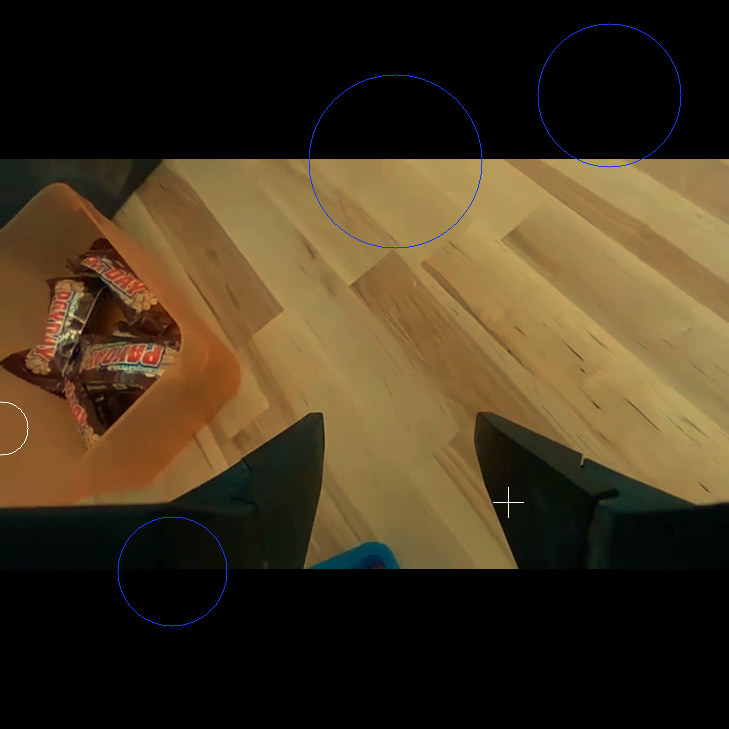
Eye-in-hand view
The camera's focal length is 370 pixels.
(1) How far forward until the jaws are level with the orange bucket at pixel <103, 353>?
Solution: 0.110 meters
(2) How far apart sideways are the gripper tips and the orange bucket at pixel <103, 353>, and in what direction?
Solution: Left by 0.171 meters
